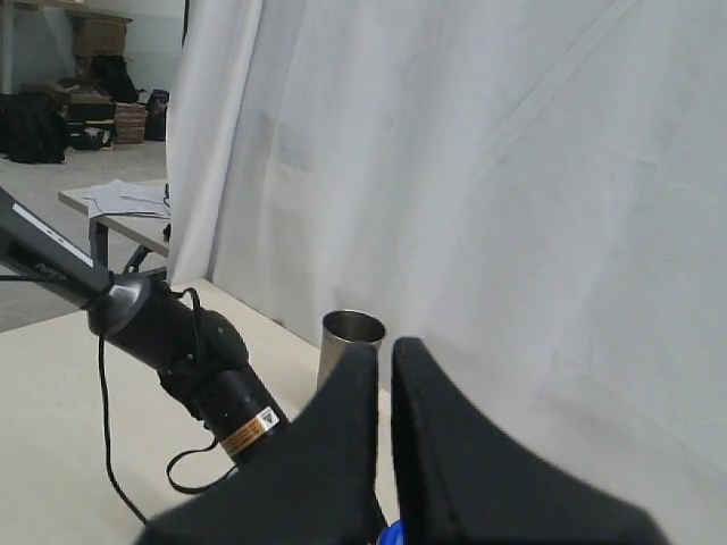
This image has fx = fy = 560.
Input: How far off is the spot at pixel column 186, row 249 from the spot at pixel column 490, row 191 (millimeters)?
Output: In the real scene, the spot at pixel column 490, row 191 and the spot at pixel column 186, row 249 are separated by 609 millimetres, point to point.
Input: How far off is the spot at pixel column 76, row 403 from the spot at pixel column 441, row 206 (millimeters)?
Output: In the real scene, the spot at pixel column 441, row 206 and the spot at pixel column 76, row 403 are separated by 550 millimetres, point to point.
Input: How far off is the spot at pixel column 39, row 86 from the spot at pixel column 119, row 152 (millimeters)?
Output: In the real scene, the spot at pixel column 119, row 152 and the spot at pixel column 39, row 86 are separated by 801 millimetres, point to point.
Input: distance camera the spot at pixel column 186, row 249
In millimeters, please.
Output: The spot at pixel column 186, row 249 appears at a camera distance of 1071 millimetres.
